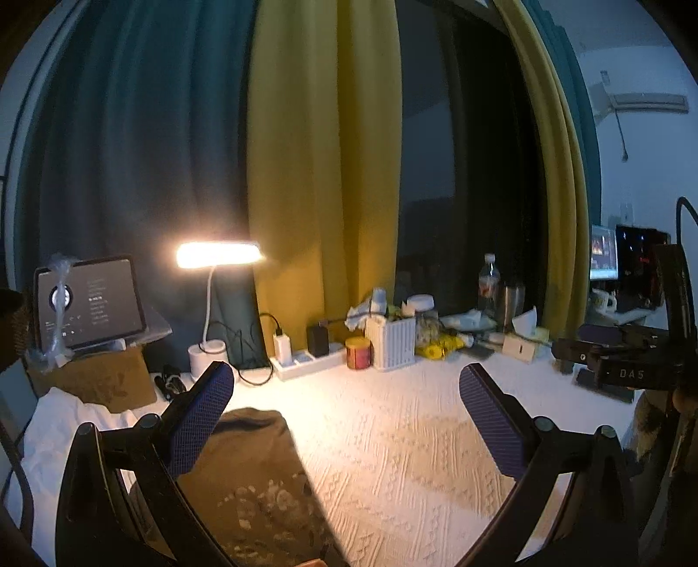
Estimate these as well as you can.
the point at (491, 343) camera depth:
24.5 in
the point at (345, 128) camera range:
21.2 in
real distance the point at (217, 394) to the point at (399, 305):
23.4 in
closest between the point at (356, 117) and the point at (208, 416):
the point at (208, 416)
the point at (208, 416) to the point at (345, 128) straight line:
24.4 in
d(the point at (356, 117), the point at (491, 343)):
25.4 in
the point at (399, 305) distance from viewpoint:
25.8 in
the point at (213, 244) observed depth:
14.9 in
